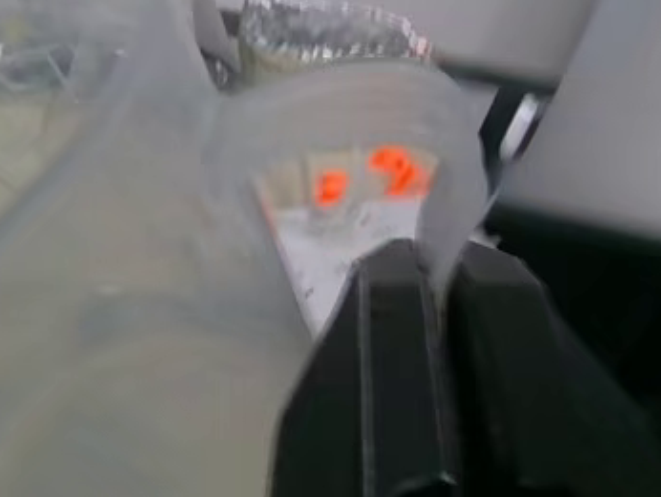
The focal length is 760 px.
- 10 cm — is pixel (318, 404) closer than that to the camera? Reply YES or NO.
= YES.
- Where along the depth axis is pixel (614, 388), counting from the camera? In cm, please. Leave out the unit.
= 6.7
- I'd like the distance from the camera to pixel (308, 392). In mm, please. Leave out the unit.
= 68
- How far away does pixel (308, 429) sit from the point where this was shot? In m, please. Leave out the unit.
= 0.064
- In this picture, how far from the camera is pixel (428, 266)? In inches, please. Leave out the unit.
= 3.4
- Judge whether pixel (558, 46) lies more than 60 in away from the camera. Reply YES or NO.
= NO.
